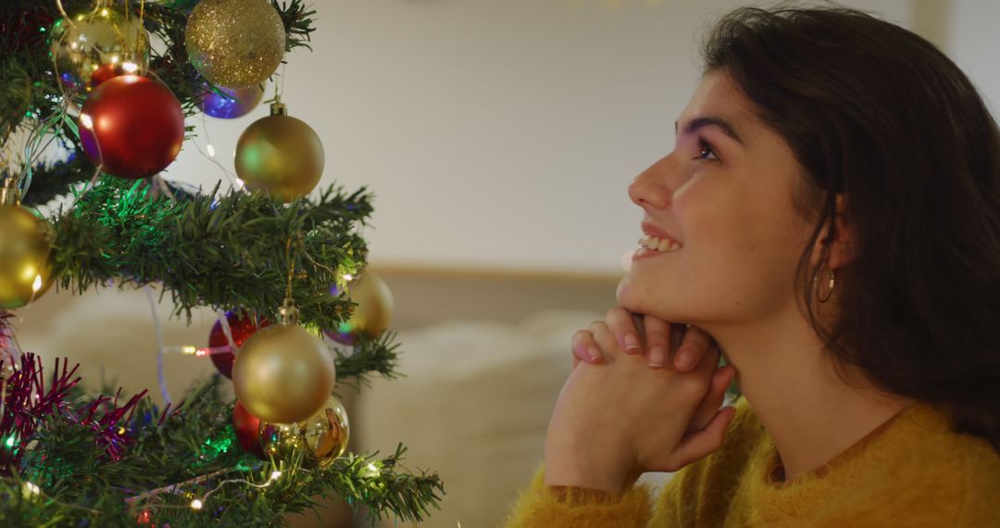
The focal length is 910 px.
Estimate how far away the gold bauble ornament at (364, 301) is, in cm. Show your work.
Opposite edges: (378, 275), (346, 345)
Real span ≈ 8.7 cm
Span in pixels = √((378 − 346)² + (345 − 275)²) = 77 px
Distance = focal length × real span ÷ span in pixels = 910 × 8.7 ÷ 77 = 102.8 cm
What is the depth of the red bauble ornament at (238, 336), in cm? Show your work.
Opposite edges: (263, 316), (222, 375)
Real span ≈ 7.7 cm
Span in pixels = √((263 − 222)² + (375 − 316)²) = 72 px
Distance = focal length × real span ÷ span in pixels = 910 × 7.7 ÷ 72 = 97.3 cm
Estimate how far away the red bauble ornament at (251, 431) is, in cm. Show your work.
Opposite edges: (236, 403), (267, 458)
Real span ≈ 6.2 cm
Span in pixels = √((267 − 236)² + (458 − 403)²) = 63 px
Distance = focal length × real span ÷ span in pixels = 910 × 6.2 ÷ 63 = 89.6 cm
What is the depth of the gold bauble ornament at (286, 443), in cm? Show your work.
Opposite edges: (260, 440), (307, 440)
Real span ≈ 4.4 cm
Span in pixels = 307 − 260 = 47 px
Distance = focal length × real span ÷ span in pixels = 910 × 4.4 ÷ 47 = 85.2 cm
